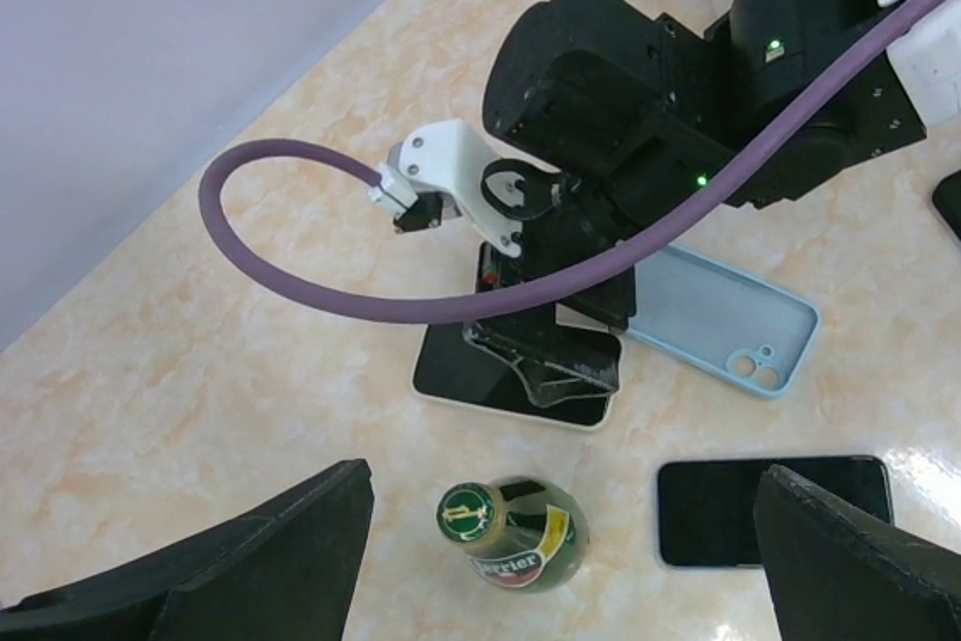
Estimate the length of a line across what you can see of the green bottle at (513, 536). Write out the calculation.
Physical size ≈ 6.0 cm
Edge pixels: (507, 480), (520, 590)
Size in pixels = sqrt((520 - 507)^2 + (590 - 480)^2) = 111 px
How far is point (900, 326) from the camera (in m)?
0.455
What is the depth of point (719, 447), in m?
0.453
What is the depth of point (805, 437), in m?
0.446
